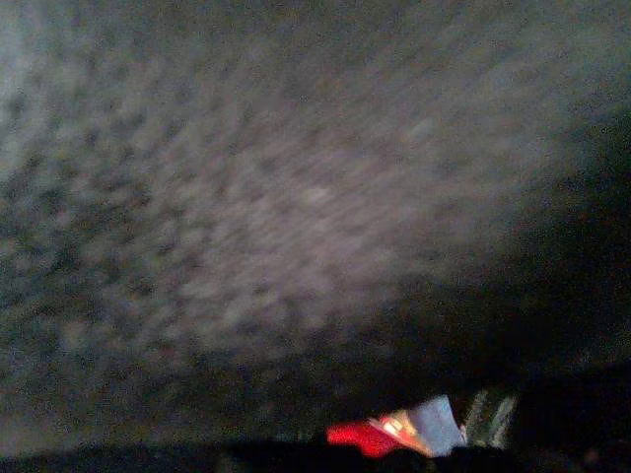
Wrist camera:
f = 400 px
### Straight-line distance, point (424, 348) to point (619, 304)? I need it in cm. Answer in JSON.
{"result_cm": 3.4}

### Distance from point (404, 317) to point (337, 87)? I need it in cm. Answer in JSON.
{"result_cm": 5.0}

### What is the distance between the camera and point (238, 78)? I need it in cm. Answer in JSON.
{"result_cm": 8.7}

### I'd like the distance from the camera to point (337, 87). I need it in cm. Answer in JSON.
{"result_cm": 8.5}

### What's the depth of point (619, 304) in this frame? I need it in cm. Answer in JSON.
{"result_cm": 6.3}

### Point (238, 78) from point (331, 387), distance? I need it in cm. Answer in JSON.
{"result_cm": 6.8}

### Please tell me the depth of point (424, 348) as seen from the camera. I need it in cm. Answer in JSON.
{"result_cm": 8.0}

